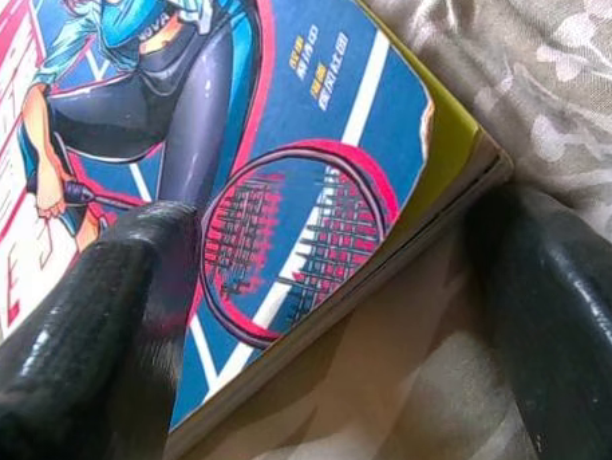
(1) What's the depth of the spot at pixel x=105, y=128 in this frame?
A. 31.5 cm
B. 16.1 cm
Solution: B.
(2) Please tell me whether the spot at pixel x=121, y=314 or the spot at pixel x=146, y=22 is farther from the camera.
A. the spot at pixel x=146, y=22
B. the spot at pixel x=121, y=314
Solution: A.
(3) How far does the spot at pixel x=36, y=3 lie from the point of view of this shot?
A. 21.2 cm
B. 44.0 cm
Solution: A.
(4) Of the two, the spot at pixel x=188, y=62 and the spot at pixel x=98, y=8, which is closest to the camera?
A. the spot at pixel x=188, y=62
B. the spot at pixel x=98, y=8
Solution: A.
